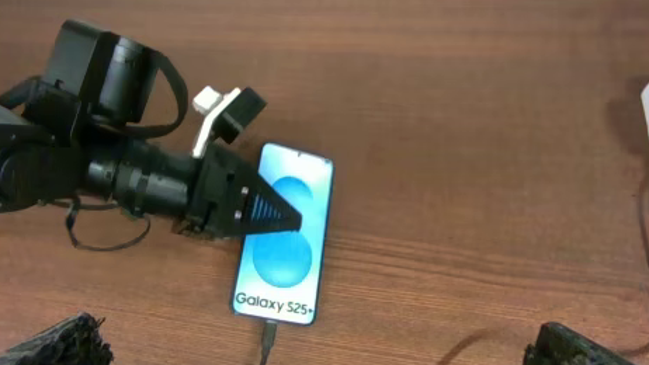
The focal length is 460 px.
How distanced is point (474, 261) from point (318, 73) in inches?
11.02

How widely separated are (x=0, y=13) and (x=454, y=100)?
2.211 feet

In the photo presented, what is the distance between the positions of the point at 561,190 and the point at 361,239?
19.8 cm

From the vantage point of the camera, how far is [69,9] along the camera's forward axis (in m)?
0.66

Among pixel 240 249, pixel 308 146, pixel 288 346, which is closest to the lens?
pixel 288 346

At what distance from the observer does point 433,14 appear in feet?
1.88

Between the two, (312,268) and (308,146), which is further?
(308,146)

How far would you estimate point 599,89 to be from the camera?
0.49 m

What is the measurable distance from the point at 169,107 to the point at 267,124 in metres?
0.13

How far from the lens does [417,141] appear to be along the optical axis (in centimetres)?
48.2

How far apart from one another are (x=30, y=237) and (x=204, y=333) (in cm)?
22.5

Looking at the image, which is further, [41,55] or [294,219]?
[41,55]

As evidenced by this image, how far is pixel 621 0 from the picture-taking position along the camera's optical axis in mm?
553

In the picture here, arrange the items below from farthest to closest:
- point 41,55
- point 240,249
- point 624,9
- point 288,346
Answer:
point 41,55 > point 624,9 > point 240,249 > point 288,346

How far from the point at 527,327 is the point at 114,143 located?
35.6cm

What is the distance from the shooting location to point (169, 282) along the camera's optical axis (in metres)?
0.43

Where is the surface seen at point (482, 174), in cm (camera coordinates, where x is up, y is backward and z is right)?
(0.8, -45.4, 15.7)

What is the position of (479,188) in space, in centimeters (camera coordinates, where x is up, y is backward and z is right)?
(-0.6, -44.6, 15.2)

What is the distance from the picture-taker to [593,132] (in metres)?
0.47

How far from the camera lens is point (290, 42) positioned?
0.57m

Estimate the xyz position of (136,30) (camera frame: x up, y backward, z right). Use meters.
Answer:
(0.210, -0.619, -0.258)

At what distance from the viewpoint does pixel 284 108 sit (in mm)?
522

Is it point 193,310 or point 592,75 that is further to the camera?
point 592,75
